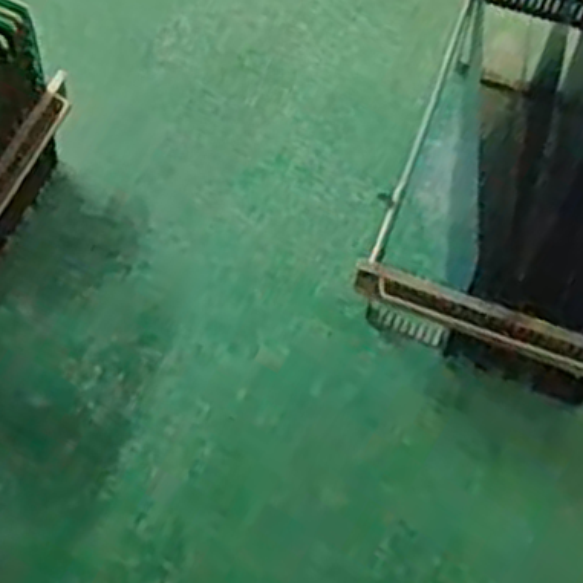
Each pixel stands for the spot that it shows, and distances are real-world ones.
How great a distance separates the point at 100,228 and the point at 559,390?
0.848 meters

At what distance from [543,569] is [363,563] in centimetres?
28.7

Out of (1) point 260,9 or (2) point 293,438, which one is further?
(1) point 260,9

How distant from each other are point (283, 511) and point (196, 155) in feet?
2.360

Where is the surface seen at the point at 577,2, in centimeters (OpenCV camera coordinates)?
(50.0, -50.8, 185.0)

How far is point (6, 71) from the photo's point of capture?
1.533m

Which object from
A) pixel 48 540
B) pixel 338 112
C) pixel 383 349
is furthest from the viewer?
pixel 338 112

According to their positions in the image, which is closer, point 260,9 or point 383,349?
point 383,349

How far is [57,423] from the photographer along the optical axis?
1703 mm

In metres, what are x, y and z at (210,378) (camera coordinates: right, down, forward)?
(-0.136, 0.145, 1.758)

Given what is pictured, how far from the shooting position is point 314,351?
70.54 inches

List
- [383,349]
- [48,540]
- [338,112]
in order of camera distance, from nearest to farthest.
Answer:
[48,540]
[383,349]
[338,112]

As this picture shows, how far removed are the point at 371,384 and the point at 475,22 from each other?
709 millimetres

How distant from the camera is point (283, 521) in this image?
1.652 meters

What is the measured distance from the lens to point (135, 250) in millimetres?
1890

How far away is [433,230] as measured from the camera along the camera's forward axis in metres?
1.915

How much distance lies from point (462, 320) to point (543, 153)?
330 millimetres

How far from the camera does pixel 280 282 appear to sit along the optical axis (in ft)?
6.123

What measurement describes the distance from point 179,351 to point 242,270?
0.198 metres

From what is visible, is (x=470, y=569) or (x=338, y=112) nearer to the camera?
(x=470, y=569)

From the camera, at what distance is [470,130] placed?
1.950m

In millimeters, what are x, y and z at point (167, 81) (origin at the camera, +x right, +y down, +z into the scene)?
(-251, -425, 2084)

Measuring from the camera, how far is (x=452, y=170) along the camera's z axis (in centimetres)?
195.7
